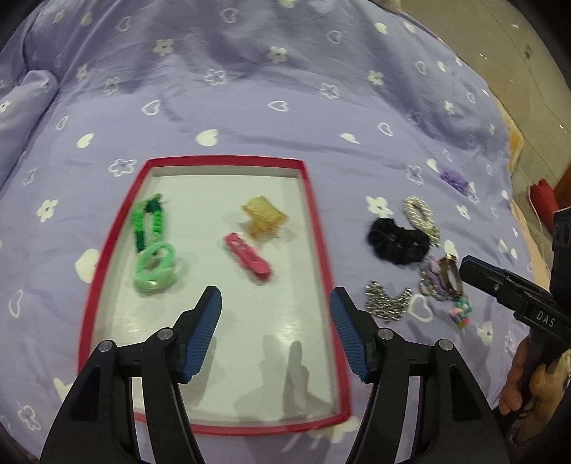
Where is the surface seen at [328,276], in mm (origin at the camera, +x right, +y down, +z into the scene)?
(47, 37, 188)

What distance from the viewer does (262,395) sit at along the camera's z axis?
0.452 feet

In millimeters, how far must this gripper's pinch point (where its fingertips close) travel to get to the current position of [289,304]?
66

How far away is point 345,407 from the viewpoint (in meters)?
0.117

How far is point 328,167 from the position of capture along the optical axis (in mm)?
311

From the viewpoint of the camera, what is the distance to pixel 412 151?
1.310 ft

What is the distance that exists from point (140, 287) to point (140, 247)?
0.045m

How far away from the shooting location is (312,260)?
220mm

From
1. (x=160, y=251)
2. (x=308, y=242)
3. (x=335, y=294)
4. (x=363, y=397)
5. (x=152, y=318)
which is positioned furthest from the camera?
(x=308, y=242)

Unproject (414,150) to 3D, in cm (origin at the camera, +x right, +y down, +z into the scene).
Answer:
(31.9, -19.5, 40.5)

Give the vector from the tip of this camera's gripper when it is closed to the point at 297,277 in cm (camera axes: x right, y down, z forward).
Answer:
(2.1, 0.6, 7.6)

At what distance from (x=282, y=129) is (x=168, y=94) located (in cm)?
23.0

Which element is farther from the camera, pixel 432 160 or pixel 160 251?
pixel 432 160

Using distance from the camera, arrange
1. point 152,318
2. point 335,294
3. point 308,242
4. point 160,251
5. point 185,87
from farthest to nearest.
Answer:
point 185,87 > point 308,242 > point 160,251 > point 152,318 > point 335,294

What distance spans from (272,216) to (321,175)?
12.8 cm

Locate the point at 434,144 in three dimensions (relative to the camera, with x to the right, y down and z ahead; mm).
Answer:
(428, -243, 443)

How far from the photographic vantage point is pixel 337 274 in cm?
21.5

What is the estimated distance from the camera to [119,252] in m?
0.186

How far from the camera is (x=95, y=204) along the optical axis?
212mm

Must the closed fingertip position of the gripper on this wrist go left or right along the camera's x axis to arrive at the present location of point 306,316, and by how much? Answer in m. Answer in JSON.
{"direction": "right", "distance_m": 0.027}

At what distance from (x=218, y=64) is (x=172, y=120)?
16.1 cm

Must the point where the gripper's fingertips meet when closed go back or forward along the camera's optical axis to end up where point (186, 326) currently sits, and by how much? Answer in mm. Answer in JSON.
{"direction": "back", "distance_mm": 51}

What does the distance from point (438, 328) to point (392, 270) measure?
94 millimetres

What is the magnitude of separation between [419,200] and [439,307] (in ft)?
0.557

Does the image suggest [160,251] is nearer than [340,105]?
Yes

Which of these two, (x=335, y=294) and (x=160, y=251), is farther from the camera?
(x=160, y=251)

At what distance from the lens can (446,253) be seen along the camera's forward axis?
0.860 ft
